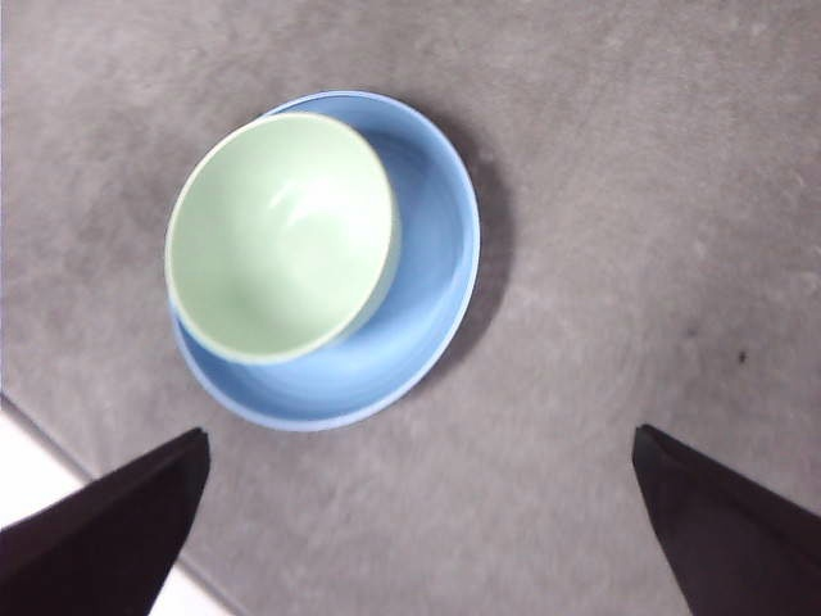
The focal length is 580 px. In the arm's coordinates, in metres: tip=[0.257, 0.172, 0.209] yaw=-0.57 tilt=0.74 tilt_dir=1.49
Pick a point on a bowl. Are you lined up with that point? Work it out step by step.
Bowl: pixel (280, 231)
Spot straight below the gripper: (563, 457)
Offset right in the picture ≈ -0.160 m
Offset up in the picture ≈ 0.134 m
Picture right, in the arm's axes = (cos(yaw), sin(yaw)) = (cos(-0.57), sin(-0.57)) = (0.842, -0.540)
Picture up, in the arm's axes = (-sin(yaw), cos(yaw)) = (0.540, 0.842)
Move = offset right × picture right + offset up × picture up = -0.160 × (0.842, -0.540) + 0.134 × (0.540, 0.842) = (-0.062, 0.199) m
Target = tip + move = (0.257, 0.172) + (-0.062, 0.199) = (0.195, 0.371) m
Distance to move = √((-0.062)² + 0.199²) = 0.208 m
Lined up (within 0.02 m)? 0.208 ≥ 0.02, so no
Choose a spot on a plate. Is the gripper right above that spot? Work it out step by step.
Plate: pixel (435, 257)
Spot straight below the gripper: (563, 457)
Offset right in the picture ≈ -0.063 m
Offset up in the picture ≈ 0.109 m
Picture right, in the arm's axes = (cos(yaw), sin(yaw)) = (cos(-0.57), sin(-0.57)) = (0.842, -0.540)
Picture up, in the arm's axes = (-sin(yaw), cos(yaw)) = (0.540, 0.842)
Move = offset right × picture right + offset up × picture up = -0.063 × (0.842, -0.540) + 0.109 × (0.540, 0.842) = (0.006, 0.126) m
Target = tip + move = (0.257, 0.172) + (0.006, 0.126) = (0.263, 0.298) m
Distance to move = √(0.006² + 0.126²) = 0.126 m
Lined up (within 0.02 m)? 0.126 ≥ 0.02, so no
